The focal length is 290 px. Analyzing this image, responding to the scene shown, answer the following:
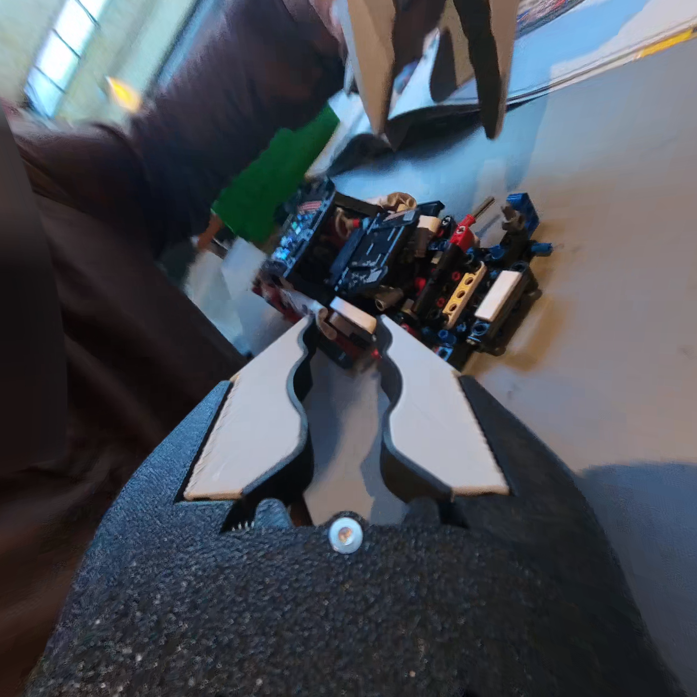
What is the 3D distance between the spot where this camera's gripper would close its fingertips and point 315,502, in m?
0.123

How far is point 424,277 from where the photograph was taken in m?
0.168

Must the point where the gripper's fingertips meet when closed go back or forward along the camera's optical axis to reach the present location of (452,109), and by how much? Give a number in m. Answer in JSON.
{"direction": "forward", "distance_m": 0.096}

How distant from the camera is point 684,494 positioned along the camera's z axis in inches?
3.44

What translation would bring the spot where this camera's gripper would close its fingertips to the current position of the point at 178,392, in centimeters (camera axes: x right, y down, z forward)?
(-15.0, 5.3, 10.6)

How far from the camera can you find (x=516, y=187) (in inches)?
7.23

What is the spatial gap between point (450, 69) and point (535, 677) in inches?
9.95

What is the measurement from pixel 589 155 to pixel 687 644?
20.2 cm

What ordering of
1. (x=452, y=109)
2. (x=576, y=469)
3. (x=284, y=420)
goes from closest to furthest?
(x=284, y=420) → (x=576, y=469) → (x=452, y=109)

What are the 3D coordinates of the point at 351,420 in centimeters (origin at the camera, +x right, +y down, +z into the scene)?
(0.2, 4.9, 20.0)

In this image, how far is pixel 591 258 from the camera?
13.4 centimetres

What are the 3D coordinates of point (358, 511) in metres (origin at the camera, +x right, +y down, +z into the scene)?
(0.006, 0.092, 0.166)

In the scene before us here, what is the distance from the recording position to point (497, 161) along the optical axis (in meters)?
0.205

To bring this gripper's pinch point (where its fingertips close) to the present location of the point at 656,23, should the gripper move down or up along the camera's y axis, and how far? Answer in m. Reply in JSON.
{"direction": "up", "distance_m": 0.164}

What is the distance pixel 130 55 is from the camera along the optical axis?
4538 mm

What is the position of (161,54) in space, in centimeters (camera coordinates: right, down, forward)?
(-297.7, -468.1, 465.3)

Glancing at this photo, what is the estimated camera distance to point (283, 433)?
0.248 feet

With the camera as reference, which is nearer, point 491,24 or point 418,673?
point 418,673

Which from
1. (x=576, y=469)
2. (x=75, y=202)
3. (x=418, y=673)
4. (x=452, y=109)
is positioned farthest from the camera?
(x=75, y=202)

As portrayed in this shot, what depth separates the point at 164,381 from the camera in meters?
0.254

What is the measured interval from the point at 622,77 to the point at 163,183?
394 mm

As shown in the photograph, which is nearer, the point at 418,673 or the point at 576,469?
the point at 418,673

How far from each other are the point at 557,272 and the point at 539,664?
15.2 cm

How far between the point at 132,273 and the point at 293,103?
0.226 metres

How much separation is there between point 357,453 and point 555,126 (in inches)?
9.36

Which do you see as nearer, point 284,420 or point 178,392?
point 284,420

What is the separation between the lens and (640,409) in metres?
0.102
